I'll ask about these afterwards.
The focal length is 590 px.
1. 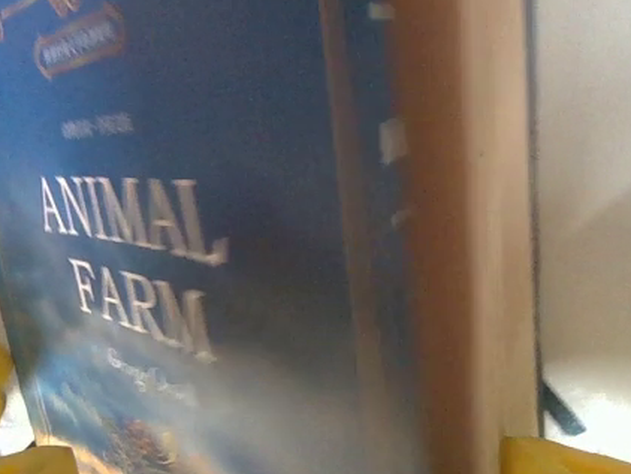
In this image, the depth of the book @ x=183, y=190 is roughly 4 inches.
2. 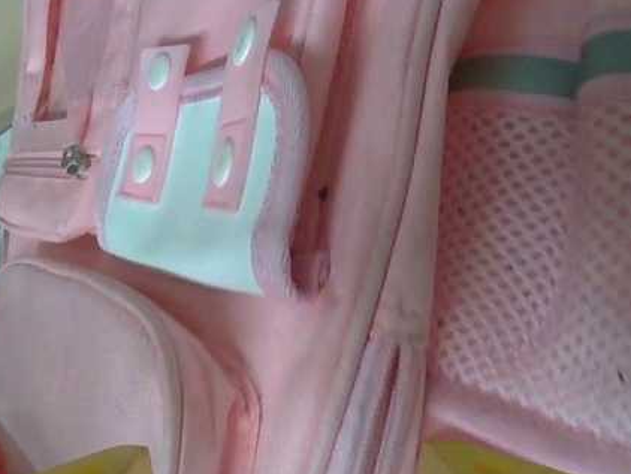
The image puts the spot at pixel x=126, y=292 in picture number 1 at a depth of 5 inches.
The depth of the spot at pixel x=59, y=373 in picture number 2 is 9 inches.
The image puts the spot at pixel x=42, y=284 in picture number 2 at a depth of 10 inches.
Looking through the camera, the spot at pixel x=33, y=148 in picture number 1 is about 5 inches away.
